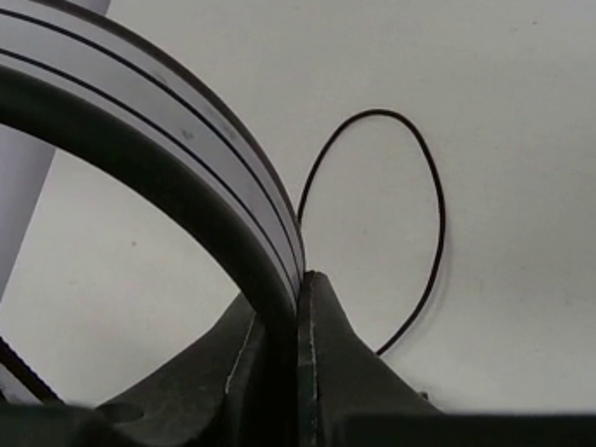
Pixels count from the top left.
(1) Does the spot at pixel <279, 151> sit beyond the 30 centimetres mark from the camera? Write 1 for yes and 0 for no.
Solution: 1
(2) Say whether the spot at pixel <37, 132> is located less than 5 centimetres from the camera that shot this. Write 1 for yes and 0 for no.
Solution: 0
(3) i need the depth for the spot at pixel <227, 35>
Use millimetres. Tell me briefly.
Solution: The spot at pixel <227, 35> sits 762 millimetres from the camera.
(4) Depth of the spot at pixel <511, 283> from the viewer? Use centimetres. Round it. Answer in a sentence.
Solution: From the lens, the spot at pixel <511, 283> is about 47 centimetres away.
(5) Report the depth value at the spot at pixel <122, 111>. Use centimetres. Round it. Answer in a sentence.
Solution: The range from the camera to the spot at pixel <122, 111> is 9 centimetres.
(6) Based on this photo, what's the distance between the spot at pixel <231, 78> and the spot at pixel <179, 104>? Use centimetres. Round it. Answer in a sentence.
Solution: The estimated distance from the spot at pixel <179, 104> to the spot at pixel <231, 78> is 65 centimetres.
